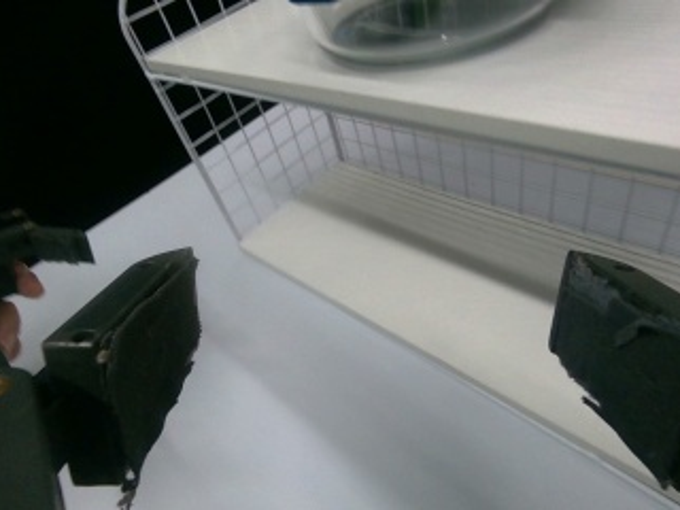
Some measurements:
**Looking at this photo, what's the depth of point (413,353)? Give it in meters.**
0.331

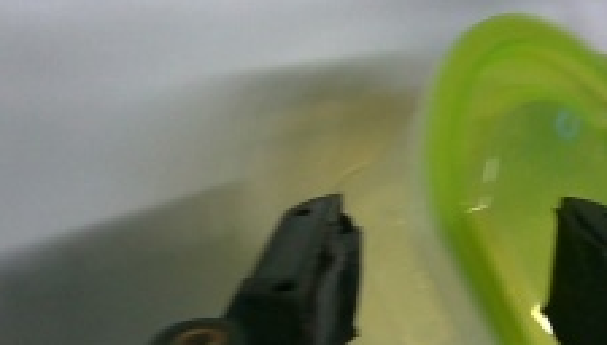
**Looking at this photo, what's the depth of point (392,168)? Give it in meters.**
0.180

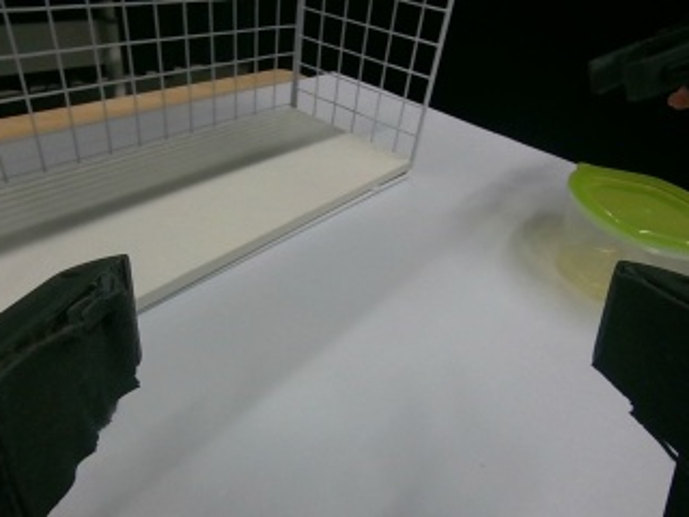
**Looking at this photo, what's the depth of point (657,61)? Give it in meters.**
0.289

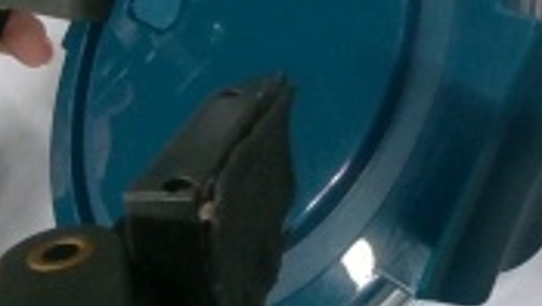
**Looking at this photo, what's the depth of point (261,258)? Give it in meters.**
0.086

